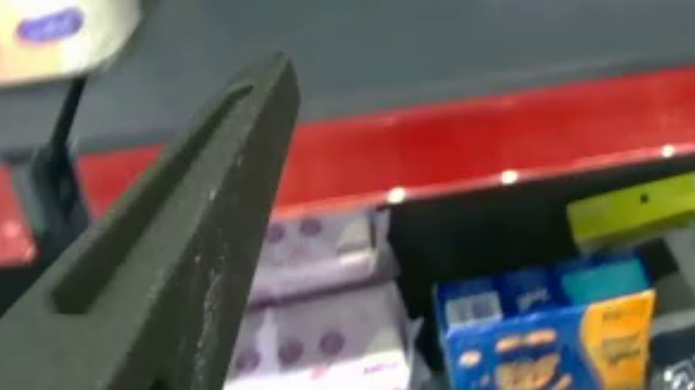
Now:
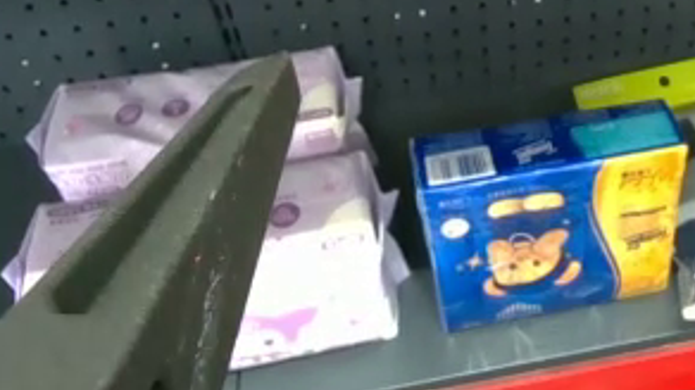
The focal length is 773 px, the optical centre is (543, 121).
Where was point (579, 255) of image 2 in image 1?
[570, 371]
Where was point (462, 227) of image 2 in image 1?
[476, 356]
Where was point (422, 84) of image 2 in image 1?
[438, 200]
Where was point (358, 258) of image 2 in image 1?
[392, 380]
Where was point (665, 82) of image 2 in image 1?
[645, 199]
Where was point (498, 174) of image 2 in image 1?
[504, 318]
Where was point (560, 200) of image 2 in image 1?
[553, 335]
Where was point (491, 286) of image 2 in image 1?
out of view
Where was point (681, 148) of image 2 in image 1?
[650, 292]
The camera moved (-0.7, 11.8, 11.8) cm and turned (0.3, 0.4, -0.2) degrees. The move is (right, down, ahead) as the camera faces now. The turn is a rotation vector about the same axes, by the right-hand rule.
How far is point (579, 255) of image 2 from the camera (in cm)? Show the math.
In image 1: (570, 371)
Lens distortion: small
Corrected for the turn = (570, 371) rotated by (-0.3, -0.4, 0.2) degrees = (564, 376)
Disparity in y = 376 − 255 = 121 px
Pixels from centre = 376 − 121 = 255 px
Depth = (focal length × move down − pixels from centre × move ahead) / disparity = (773 × 11.8 − 255 × 11.8) / 121 = (9121.4 − 3009) / 121 = 6112.4 / 121 = 50.5 cm
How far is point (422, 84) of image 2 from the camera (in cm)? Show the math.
In image 1: (438, 200)
Lens distortion: small
Corrected for the turn = (438, 200) rotated by (-0.3, -0.4, 0.2) degrees = (432, 204)
Disparity in y = 204 − 84 = 120 px
Pixels from centre = 204 − 121 = 83 px
Depth = (focal length × move down − pixels from centre × move ahead) / disparity = (773 × 11.8 − 83 × 11.8) / 120 = (9121.4 − 979.4) / 120 = 8142 / 120 = 67.8 cm
